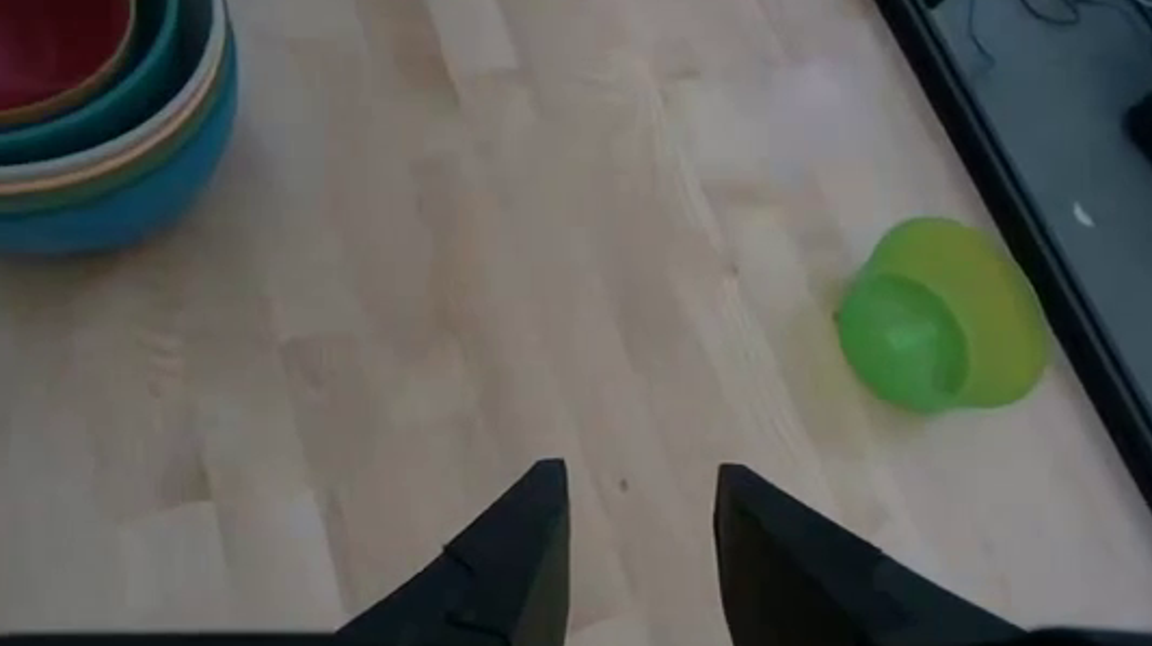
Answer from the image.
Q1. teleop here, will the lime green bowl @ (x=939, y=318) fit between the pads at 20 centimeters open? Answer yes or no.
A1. Yes

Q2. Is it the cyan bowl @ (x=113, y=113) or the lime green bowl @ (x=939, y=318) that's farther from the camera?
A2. lime green bowl

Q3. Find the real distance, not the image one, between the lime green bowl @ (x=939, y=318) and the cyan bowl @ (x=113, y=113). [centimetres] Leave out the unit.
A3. 45.3

